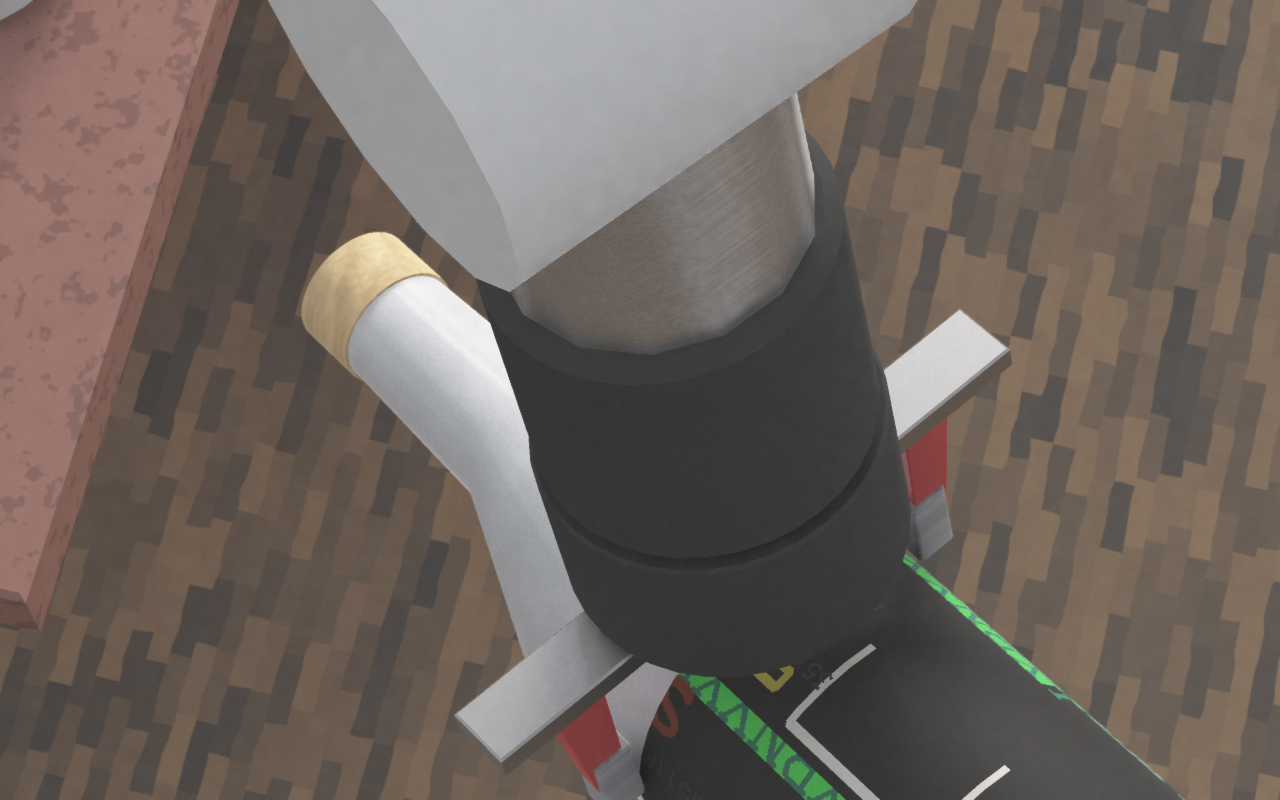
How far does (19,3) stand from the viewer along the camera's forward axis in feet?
3.581

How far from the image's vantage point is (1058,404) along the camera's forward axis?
1.791 metres

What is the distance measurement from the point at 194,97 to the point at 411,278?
0.927 ft

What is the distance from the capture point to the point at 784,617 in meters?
0.692

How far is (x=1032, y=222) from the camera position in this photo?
1.826m

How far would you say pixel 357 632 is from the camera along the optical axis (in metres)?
1.751

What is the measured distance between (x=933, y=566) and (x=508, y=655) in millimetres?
206

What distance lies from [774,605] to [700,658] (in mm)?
22

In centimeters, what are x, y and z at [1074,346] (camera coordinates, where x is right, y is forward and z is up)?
(21.2, 180.2, 2.6)

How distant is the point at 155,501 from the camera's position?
1776 millimetres

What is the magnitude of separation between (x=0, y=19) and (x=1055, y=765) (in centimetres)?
50.0

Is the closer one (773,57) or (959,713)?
(773,57)

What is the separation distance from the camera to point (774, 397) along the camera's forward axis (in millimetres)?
642

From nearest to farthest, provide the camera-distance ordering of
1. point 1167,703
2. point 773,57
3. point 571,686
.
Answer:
point 773,57 → point 571,686 → point 1167,703

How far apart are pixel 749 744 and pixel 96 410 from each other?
1.260 ft

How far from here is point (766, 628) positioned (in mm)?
693

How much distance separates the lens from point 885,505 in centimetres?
69.5

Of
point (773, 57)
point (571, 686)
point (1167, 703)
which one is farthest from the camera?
point (1167, 703)

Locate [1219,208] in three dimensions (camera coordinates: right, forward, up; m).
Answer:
(0.286, 1.828, 0.095)

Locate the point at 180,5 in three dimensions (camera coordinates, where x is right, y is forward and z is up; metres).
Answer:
(-0.137, 1.099, 0.117)

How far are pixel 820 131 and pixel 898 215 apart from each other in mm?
60

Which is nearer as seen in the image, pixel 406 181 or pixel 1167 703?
pixel 406 181
